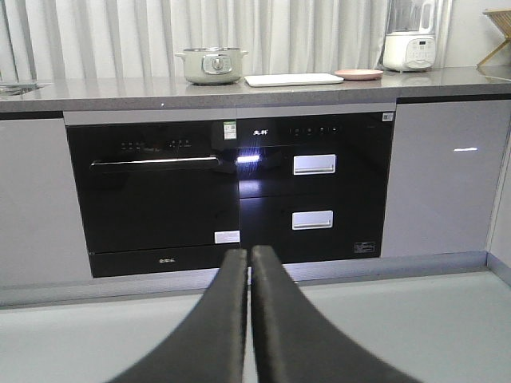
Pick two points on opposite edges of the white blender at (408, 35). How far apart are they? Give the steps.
Physical span: about 21.3 cm
Opposite edges: (386, 35), (434, 36)
Apparent span = sqrt((434 - 386)^2 + (36 - 35)^2) = 48 px
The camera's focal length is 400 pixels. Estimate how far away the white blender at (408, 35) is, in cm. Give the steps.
Depth = focal length * physical span / apparent span = 400 * 21.3 / 48 = 177.5 cm
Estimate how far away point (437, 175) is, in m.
1.593
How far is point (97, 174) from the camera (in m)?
1.417
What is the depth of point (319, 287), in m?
1.715
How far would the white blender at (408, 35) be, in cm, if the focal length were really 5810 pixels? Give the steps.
Depth = focal length * physical span / apparent span = 5810 * 21.3 / 48 = 2578.2 cm
